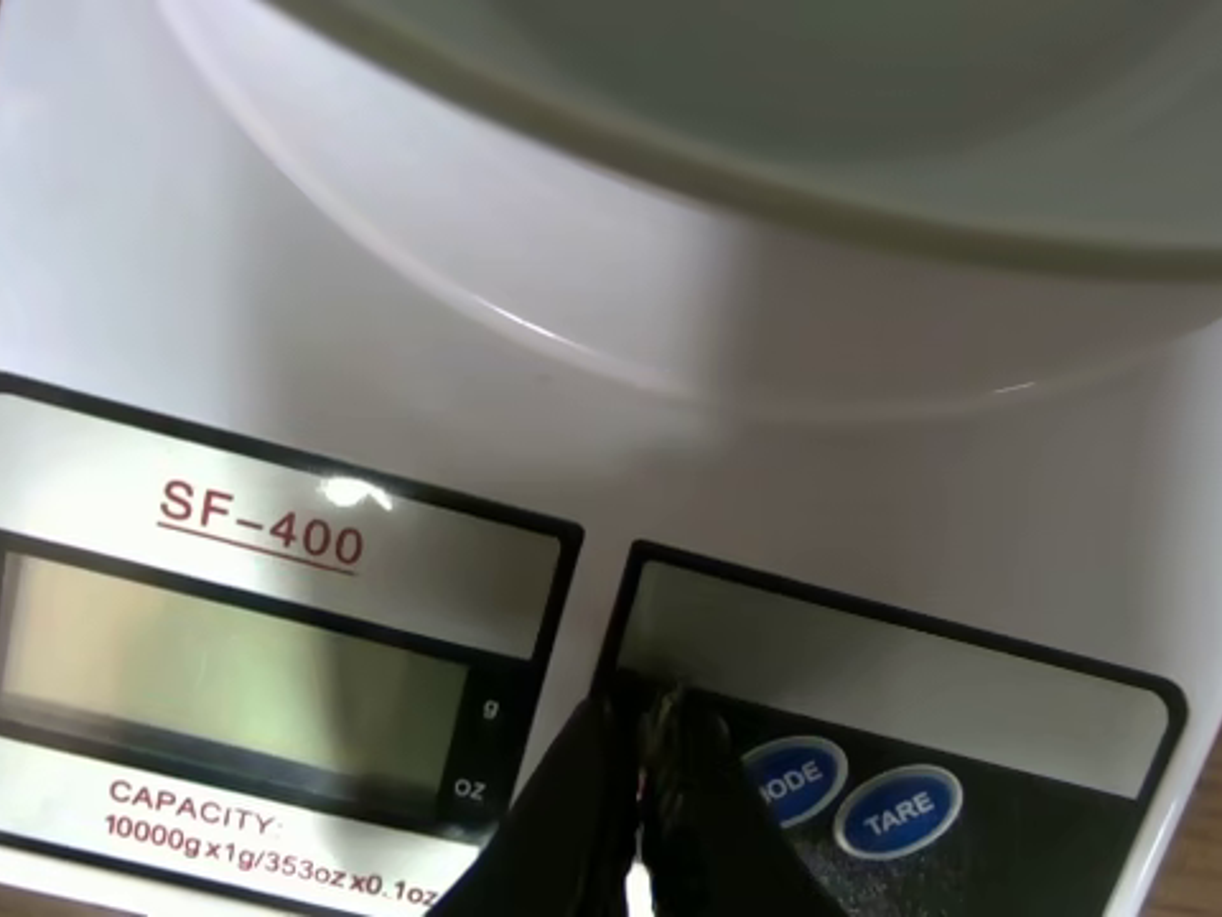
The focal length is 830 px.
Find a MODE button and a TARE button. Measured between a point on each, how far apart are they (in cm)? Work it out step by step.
MODE button: at (785, 780), depth: about 9.6 cm
TARE button: at (899, 816), depth: about 9.7 cm
Difference in the image plane: about 1.5 cm
Depth difference = 9.7 - 9.6 = 0.1 cm
Total distance = sqrt(difference in the image plane^2 + depth difference^2) = sqrt(1.5^2 + 0.1^2) = 1.5 cm
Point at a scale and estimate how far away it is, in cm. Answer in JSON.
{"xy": [126, 332], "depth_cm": 8.7}
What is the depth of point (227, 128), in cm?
8.6
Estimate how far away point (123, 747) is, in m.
0.094
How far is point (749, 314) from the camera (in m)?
0.090
